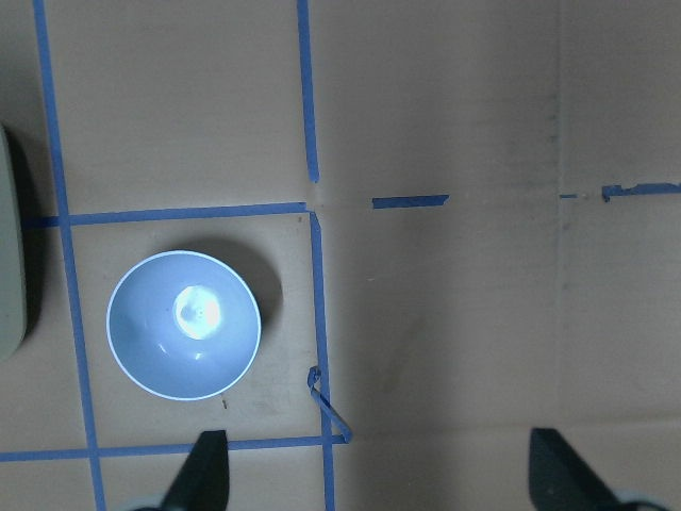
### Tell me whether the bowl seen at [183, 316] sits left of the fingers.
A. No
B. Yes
B

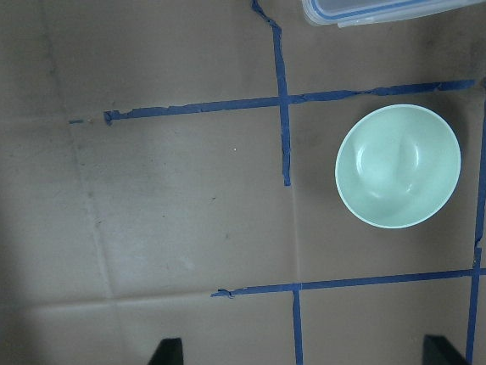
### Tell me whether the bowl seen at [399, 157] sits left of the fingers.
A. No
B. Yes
A

